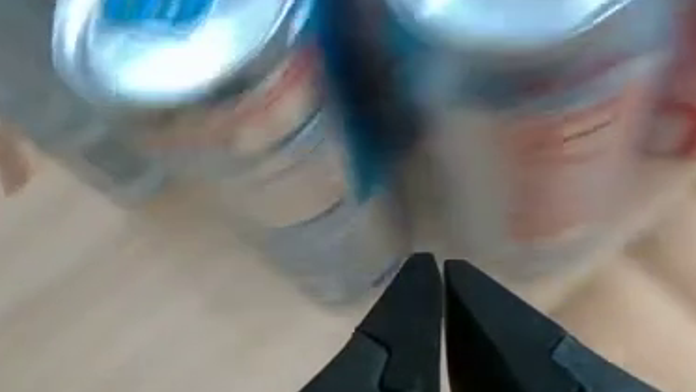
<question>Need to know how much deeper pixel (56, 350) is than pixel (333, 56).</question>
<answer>~118 mm.</answer>
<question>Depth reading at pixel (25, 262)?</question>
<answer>~273 mm.</answer>
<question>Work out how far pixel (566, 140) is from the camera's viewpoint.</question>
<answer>~128 mm.</answer>
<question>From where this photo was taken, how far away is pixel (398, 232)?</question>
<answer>~208 mm.</answer>
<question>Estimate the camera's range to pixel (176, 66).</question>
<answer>~113 mm.</answer>
